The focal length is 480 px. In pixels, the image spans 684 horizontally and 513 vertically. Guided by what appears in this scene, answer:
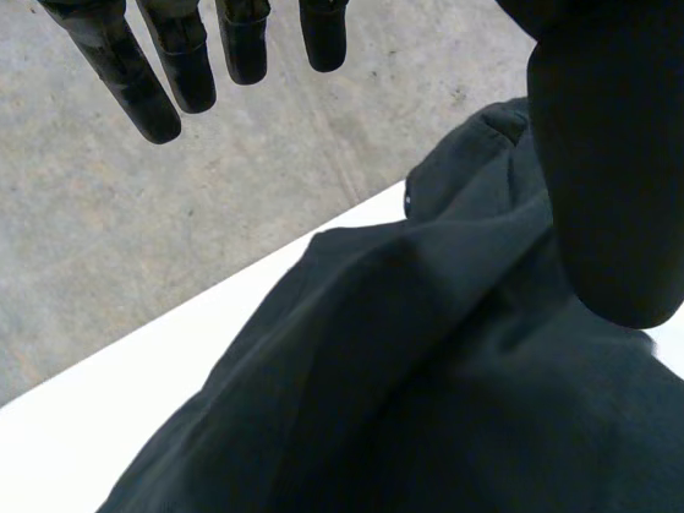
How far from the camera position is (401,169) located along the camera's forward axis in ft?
2.334

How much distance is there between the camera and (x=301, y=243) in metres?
0.664

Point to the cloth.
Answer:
(436, 383)

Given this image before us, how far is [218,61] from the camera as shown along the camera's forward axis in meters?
0.592

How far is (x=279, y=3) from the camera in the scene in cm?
59.7

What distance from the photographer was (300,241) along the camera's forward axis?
66.9cm

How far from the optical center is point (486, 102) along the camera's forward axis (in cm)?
73.1

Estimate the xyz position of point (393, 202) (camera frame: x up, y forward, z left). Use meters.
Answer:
(0.074, 0.657, -0.070)

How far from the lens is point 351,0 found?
2.056 feet

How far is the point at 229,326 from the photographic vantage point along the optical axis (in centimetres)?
54.3

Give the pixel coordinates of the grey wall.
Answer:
(93, 260)
